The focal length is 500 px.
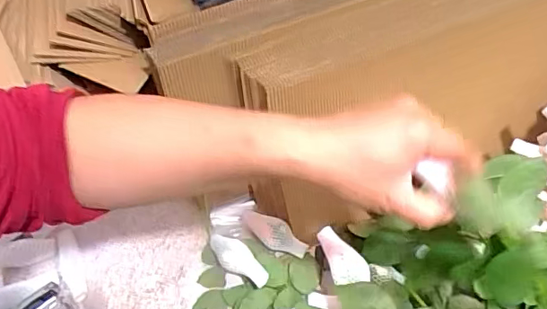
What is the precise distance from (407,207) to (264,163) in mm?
97

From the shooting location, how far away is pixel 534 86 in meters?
0.627

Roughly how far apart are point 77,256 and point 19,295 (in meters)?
0.069

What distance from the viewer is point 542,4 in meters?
0.565

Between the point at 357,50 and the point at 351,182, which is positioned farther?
the point at 357,50

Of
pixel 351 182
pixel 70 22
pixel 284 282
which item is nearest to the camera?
pixel 351 182

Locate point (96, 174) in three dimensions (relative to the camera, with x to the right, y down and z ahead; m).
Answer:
(-0.125, 0.014, 0.353)

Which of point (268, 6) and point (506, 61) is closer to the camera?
point (268, 6)

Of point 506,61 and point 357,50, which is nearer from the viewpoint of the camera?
point 357,50

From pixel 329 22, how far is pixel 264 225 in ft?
0.776

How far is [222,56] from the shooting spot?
0.465 m

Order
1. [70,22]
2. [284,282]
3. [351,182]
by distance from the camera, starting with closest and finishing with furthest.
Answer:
[351,182] < [70,22] < [284,282]

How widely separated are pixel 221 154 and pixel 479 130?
43.4 centimetres

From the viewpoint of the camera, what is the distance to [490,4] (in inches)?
21.78

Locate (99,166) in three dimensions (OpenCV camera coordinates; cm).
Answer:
(-12.3, 0.9, 35.1)

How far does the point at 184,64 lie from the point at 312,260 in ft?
0.878

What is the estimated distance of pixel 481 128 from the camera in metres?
0.644

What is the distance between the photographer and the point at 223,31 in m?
0.465

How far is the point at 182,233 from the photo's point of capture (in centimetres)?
59.0

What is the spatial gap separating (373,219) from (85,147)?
14.51 inches

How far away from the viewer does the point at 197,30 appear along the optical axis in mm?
458

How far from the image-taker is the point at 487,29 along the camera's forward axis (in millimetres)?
533

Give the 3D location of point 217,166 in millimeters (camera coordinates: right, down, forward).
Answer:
(-38, 8, 341)
